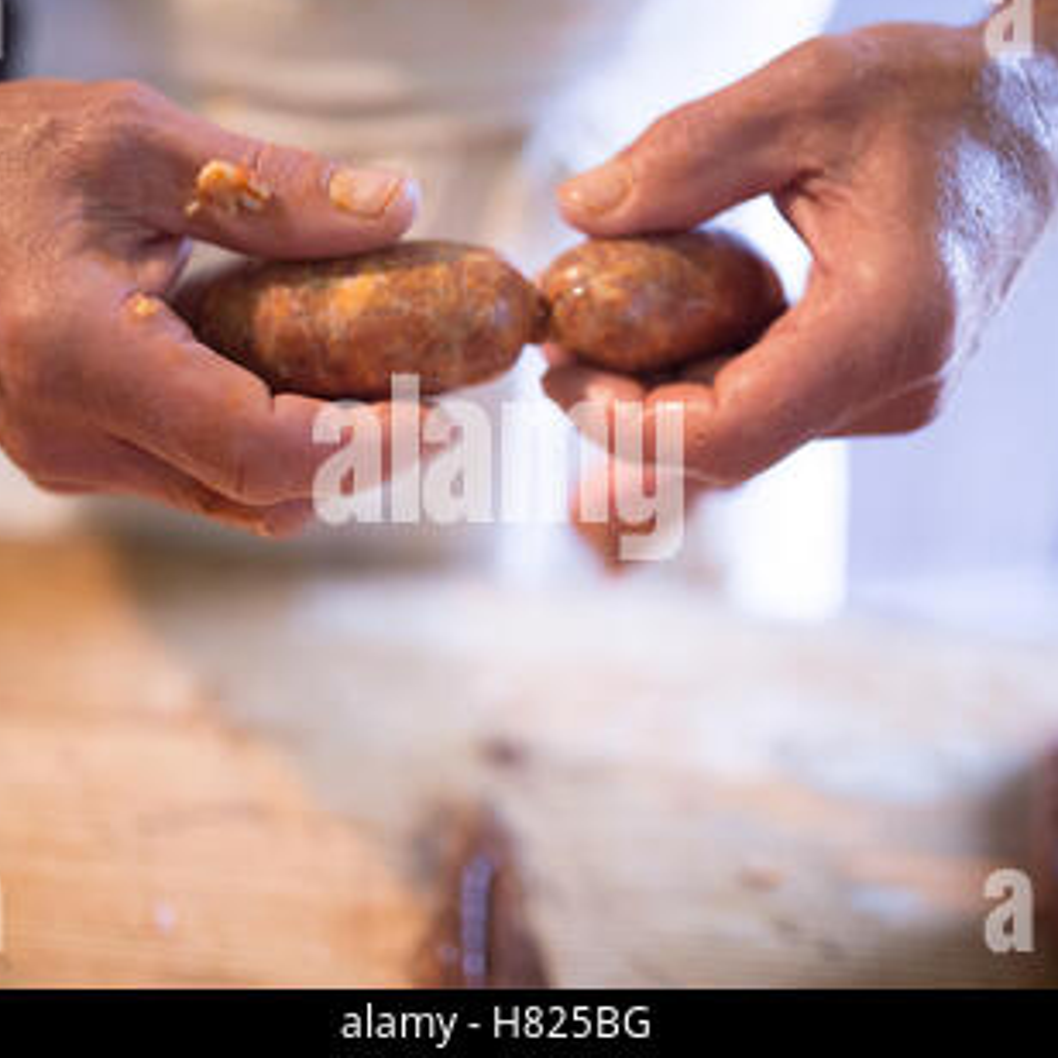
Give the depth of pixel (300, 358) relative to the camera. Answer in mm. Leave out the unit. 446
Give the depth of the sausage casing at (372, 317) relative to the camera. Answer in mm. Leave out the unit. 438
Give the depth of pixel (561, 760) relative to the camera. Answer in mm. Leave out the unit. 605
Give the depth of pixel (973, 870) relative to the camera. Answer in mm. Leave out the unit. 562
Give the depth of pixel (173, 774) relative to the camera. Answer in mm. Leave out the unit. 581
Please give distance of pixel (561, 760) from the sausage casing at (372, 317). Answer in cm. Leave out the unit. 22.3
